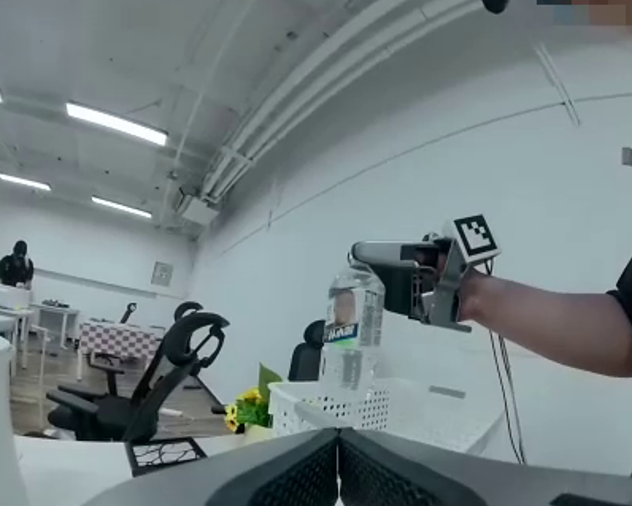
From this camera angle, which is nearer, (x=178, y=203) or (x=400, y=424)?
(x=400, y=424)

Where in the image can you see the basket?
(331,410)

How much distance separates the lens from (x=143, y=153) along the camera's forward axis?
3.651 m

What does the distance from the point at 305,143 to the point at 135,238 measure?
4798 millimetres

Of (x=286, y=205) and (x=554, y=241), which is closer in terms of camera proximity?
(x=554, y=241)

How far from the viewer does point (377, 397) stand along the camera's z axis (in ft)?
1.407

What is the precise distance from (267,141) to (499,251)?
2.462 meters

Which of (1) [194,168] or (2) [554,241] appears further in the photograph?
(1) [194,168]

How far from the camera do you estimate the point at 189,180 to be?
161.40 inches

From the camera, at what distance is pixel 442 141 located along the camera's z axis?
121.3cm

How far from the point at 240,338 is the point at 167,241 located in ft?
14.273

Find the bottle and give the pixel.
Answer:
(351, 322)

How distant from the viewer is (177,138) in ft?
11.429

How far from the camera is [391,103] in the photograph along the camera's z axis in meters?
1.685

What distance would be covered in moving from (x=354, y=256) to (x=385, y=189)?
1.240 metres

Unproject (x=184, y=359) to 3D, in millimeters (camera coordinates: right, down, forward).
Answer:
(-342, 256, 535)

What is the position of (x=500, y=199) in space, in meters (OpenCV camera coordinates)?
(0.763, -0.265, 0.869)

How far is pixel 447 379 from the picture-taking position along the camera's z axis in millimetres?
777

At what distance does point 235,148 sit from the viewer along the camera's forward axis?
2471 mm
